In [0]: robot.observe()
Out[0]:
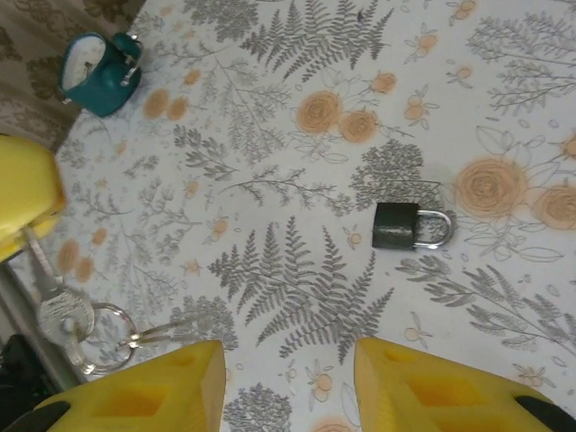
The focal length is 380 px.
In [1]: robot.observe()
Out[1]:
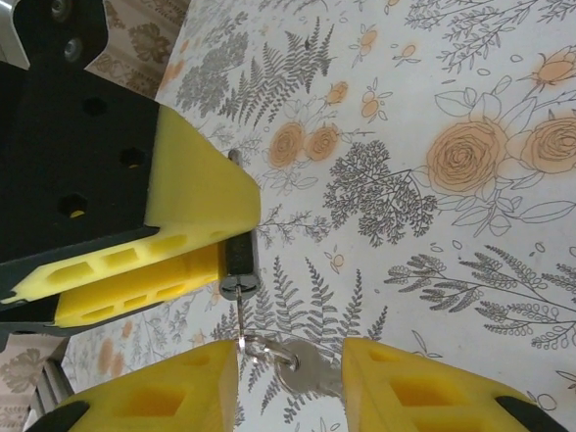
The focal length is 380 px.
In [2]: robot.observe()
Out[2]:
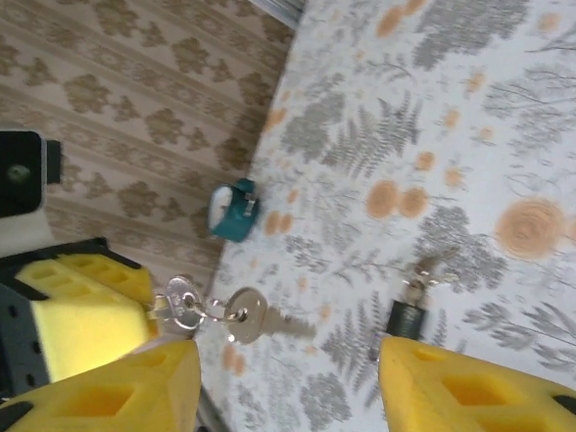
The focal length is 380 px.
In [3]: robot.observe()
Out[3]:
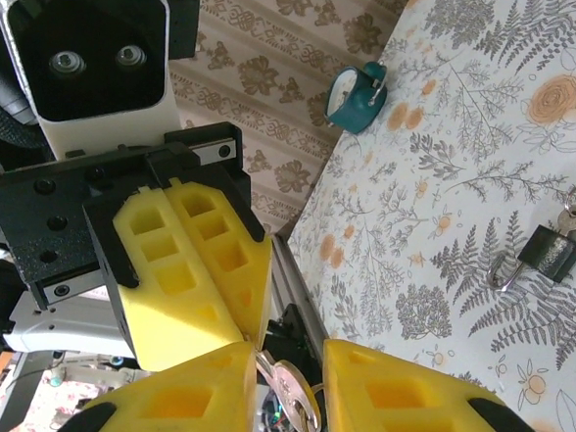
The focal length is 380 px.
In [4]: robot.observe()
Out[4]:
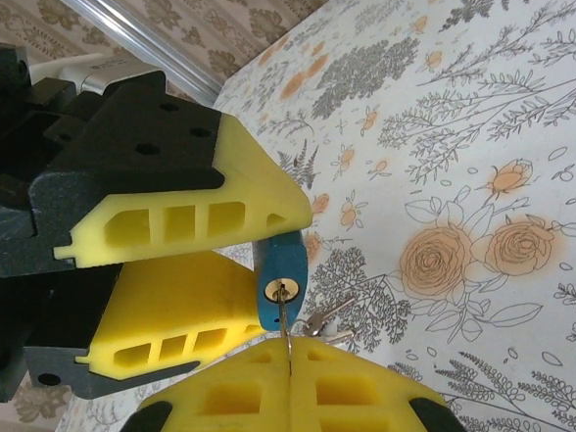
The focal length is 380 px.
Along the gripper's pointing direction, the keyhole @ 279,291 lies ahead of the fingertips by 25 mm.
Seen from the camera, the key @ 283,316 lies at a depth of 116 mm.
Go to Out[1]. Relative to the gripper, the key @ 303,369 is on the right.
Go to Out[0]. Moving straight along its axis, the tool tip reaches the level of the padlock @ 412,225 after 148 mm.
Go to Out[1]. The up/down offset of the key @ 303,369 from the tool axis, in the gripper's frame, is 106 mm down.
